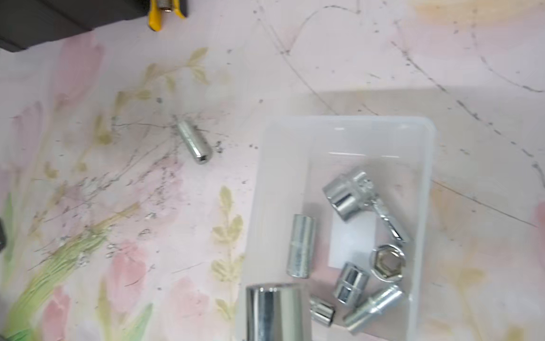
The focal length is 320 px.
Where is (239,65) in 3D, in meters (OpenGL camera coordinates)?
(-0.035, 0.104, -0.343)

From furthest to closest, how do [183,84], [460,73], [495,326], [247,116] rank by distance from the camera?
1. [183,84]
2. [247,116]
3. [460,73]
4. [495,326]

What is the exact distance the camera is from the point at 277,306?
0.077 metres

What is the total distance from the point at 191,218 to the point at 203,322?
0.318ft

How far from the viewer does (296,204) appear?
28.7 cm

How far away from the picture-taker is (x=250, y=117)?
32.5cm

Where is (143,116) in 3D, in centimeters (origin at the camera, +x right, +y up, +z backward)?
(-15.8, 6.1, -39.5)

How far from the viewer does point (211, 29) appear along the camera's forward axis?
0.371 meters

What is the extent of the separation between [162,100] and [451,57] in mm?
304

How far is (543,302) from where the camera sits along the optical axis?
0.652 ft

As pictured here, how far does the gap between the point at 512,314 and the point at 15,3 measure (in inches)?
23.60

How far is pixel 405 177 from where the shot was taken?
0.249 m

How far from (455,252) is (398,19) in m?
0.184

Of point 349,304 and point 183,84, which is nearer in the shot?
point 349,304

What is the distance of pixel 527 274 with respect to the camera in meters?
0.205

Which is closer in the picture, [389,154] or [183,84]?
[389,154]

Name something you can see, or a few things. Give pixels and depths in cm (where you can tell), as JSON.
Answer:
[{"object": "clear storage box", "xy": [347, 126]}, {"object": "stray socket", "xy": [194, 143], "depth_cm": 33.3}, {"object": "bench", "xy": [515, 27], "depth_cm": 23.5}, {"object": "raised socket", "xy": [276, 317], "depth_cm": 7.6}]

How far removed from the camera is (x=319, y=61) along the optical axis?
0.302m
